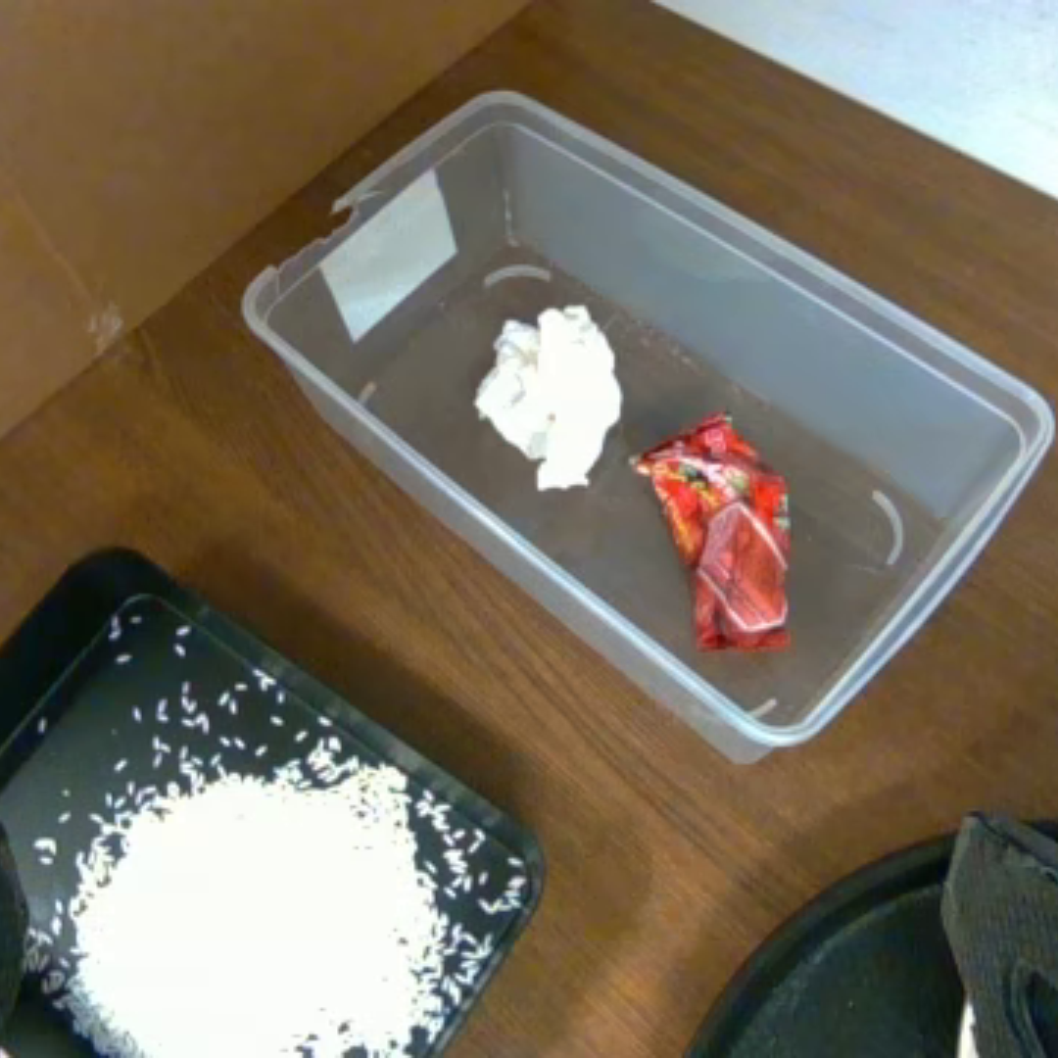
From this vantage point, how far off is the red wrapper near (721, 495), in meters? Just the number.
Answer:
0.449
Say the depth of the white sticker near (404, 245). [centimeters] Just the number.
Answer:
50.1
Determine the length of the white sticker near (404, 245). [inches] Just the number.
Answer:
3.1
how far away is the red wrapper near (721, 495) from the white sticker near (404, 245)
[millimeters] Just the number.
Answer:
211
